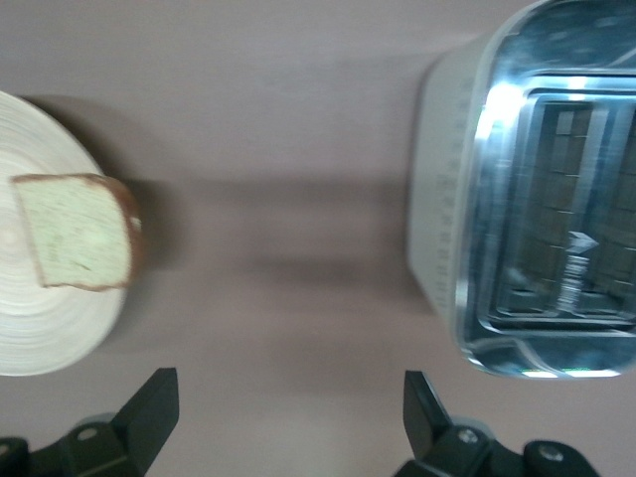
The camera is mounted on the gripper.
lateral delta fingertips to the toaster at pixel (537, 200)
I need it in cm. Around 15.1 centimeters right.
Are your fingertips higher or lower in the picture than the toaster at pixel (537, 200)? In the picture, the fingertips appear lower than the toaster at pixel (537, 200).
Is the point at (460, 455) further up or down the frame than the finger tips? The point at (460, 455) is further down in the frame.
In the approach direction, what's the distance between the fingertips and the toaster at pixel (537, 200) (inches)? The toaster at pixel (537, 200): 3.6 inches.
